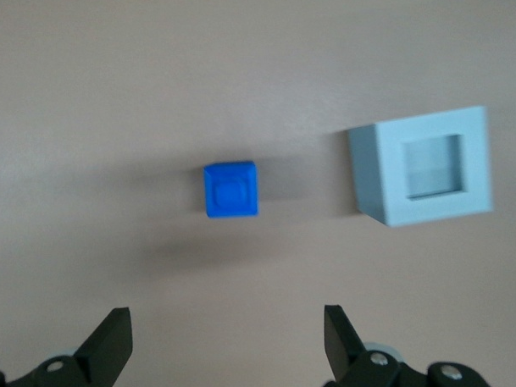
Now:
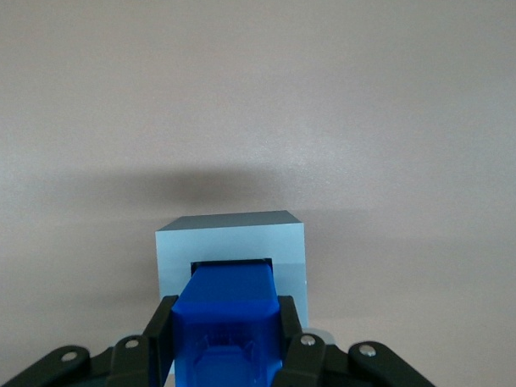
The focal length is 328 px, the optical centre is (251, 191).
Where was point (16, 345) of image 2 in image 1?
[229, 243]
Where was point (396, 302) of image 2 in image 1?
out of view
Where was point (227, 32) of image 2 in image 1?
out of view
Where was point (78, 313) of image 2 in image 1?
[275, 214]
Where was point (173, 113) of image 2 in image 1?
[339, 44]
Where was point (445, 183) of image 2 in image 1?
out of view
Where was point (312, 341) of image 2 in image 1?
on the gripper
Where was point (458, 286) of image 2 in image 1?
out of view
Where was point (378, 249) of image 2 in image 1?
[507, 140]
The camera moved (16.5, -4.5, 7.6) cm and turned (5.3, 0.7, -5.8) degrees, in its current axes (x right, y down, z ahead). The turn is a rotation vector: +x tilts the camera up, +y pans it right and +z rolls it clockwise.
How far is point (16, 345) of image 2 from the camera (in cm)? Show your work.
Same point in image 1: (229, 243)
Lens distortion: small
Without the rotation = (229, 243) rotated by (-5.3, -0.7, 5.8) degrees = (218, 272)
Parallax in x = 218 - 16 = 202 px
Pixels from centre = 218 - 251 = -33 px
Depth = (focal length * move right - pixels from centre * move ahead) / parallax = (328 * 16.5 - (-33) * 7.6) / 202 = (5412 - (-250.8)) / 202 = 5662.8 / 202 = 28.0 cm
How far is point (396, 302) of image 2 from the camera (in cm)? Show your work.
Same point in image 1: out of view, so can't triangulate
Estimated depth ~ 27.9 cm
